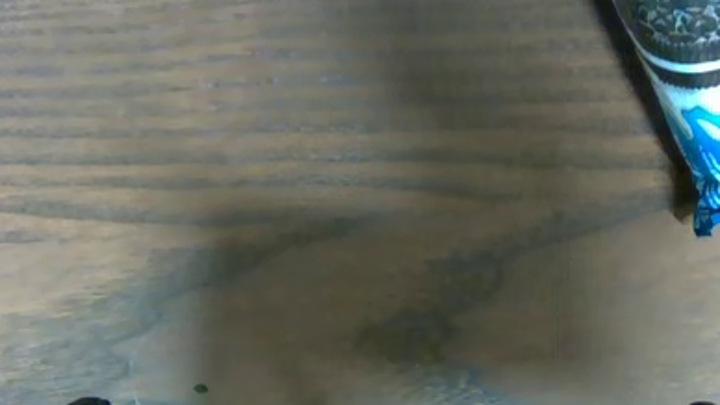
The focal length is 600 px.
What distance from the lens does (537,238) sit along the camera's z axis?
0.519ft

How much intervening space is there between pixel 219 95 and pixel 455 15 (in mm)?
70

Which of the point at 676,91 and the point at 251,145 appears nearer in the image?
the point at 676,91

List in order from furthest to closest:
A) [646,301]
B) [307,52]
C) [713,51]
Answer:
1. [307,52]
2. [646,301]
3. [713,51]

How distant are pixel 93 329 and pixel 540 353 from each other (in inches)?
4.72

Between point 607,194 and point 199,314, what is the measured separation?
114mm

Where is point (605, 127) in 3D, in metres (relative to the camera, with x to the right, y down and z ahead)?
(0.067, -0.020, 0.161)

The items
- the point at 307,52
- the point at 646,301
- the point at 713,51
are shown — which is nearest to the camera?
the point at 713,51

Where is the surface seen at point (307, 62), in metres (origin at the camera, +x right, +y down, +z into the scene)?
(-0.015, -0.039, 0.173)

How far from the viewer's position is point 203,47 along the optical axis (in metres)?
0.18

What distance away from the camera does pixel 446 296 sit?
6.22 inches

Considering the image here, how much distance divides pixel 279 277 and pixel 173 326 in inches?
1.23

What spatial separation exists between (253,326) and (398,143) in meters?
0.06

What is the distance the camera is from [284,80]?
0.565 ft

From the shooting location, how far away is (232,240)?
0.17 m

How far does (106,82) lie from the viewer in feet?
0.58

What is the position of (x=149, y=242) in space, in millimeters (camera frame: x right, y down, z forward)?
(-58, 11, 168)

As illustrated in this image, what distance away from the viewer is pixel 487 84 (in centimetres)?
16.6

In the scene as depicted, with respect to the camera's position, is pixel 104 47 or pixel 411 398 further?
pixel 104 47

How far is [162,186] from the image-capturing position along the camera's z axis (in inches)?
6.72

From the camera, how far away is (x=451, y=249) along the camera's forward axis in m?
0.16

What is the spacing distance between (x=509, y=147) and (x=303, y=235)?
0.06 metres
